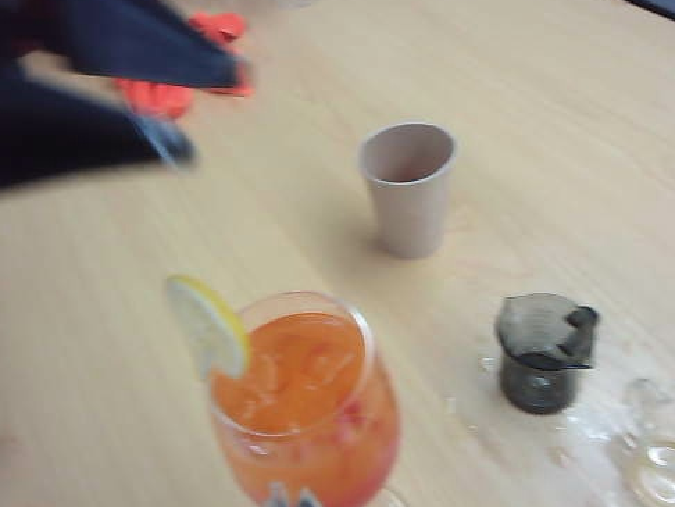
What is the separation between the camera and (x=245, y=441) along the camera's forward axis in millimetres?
226

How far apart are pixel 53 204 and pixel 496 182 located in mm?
438

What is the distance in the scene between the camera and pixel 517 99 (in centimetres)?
65.3

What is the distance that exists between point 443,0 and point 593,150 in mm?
345

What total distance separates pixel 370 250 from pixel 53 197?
1.129ft

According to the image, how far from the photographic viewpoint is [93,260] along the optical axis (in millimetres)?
584

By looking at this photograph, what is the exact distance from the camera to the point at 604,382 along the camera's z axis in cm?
42.3

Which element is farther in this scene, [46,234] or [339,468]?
[46,234]

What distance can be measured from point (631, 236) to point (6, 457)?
502 millimetres

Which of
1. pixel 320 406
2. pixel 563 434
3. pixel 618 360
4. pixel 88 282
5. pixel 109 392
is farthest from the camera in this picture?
pixel 88 282

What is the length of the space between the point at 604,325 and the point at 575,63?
0.348m

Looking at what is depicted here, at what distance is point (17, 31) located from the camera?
0.223 metres

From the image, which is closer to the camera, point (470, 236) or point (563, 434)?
point (563, 434)

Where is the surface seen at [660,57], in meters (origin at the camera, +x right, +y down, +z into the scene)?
(0.339, -0.206, 0.664)

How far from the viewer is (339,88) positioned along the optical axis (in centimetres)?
71.7

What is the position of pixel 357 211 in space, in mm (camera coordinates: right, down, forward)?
(18, -38, 575)

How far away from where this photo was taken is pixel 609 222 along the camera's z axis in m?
0.520

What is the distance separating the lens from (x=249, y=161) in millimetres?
650

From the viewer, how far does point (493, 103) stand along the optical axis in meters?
0.654

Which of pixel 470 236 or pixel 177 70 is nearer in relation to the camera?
pixel 177 70

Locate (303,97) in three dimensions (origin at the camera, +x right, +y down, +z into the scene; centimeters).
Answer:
(-3.8, -17.5, 71.5)

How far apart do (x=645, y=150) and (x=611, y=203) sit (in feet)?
0.258

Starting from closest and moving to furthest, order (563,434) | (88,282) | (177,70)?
(177,70) → (563,434) → (88,282)
